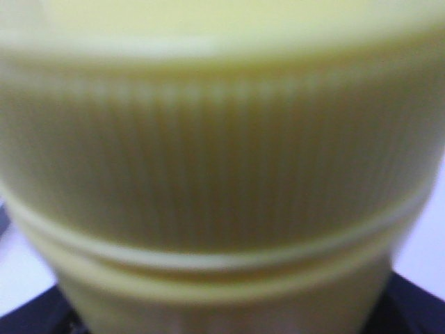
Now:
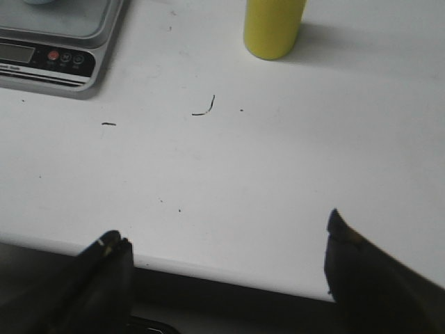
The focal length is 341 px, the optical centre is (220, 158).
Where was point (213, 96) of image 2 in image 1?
out of view
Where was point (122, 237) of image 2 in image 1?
on the gripper
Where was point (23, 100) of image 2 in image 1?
out of view
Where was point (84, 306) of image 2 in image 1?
on the gripper
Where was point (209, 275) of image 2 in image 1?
out of view
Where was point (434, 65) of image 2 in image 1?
out of view
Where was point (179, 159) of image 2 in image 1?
out of view
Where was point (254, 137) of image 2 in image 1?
out of view
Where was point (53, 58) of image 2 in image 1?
out of view
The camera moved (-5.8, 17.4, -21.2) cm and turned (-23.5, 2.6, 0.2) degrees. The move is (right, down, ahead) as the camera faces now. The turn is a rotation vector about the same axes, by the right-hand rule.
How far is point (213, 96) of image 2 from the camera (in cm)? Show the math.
Match in image 1: out of view, so can't triangulate
Depth: about 39.3 cm
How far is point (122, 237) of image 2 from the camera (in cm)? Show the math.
Match in image 1: it moves with the camera, so can't triangulate
Depth: about 10.5 cm
